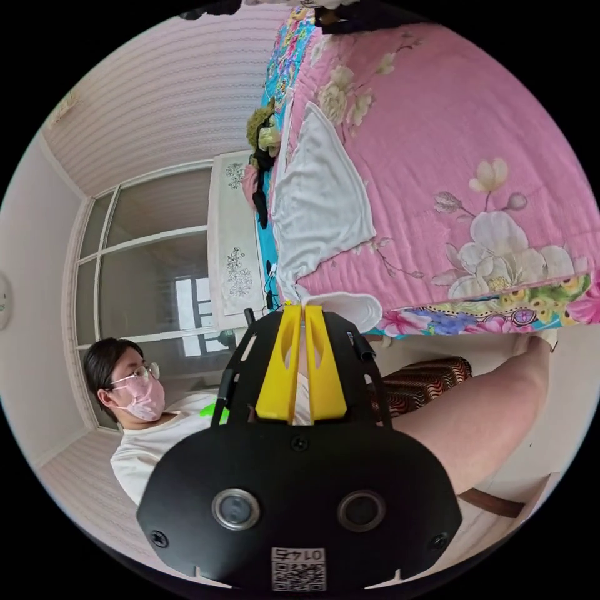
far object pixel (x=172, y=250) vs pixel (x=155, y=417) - Pixel (x=172, y=250)
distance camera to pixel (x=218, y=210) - 53 inches
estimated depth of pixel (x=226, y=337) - 57 inches
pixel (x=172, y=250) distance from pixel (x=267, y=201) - 40 inches
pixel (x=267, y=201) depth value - 43 inches
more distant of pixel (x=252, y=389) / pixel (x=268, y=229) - Pixel (x=268, y=229)
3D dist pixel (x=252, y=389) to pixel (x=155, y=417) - 20 inches
